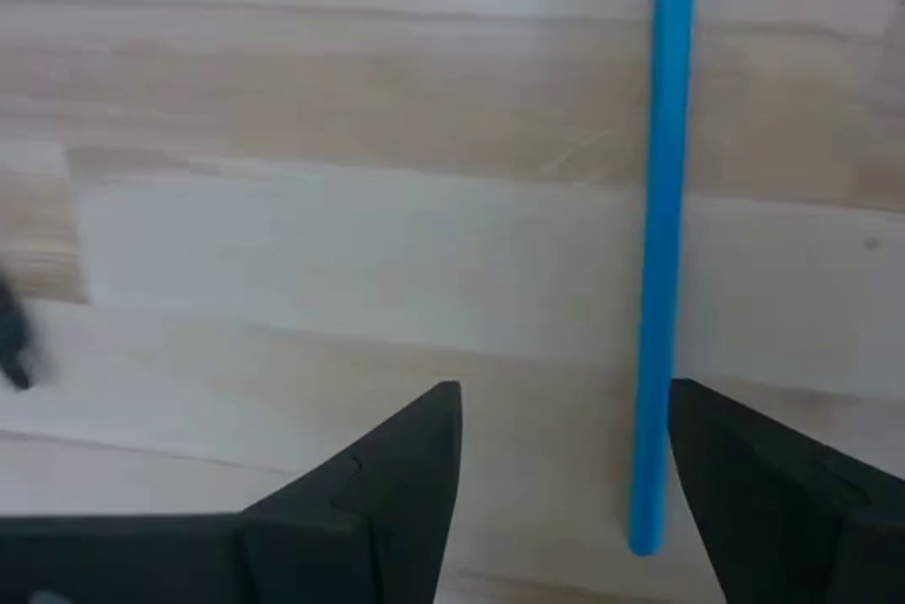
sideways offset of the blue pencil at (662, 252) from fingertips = Right by 0.023 m
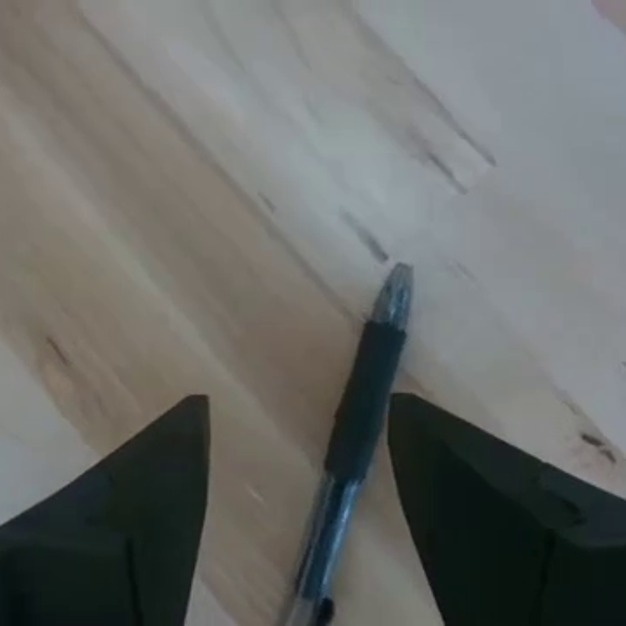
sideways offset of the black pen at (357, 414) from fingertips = Right by 0.017 m
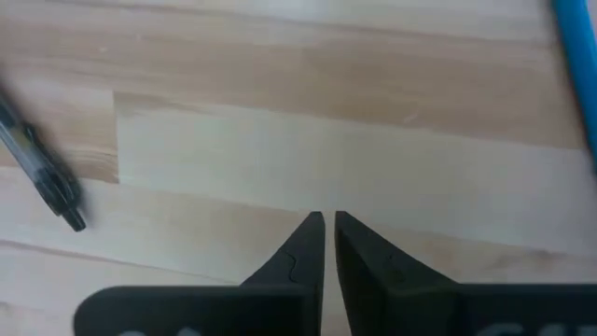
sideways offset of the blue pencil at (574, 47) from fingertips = Right by 0.085 m
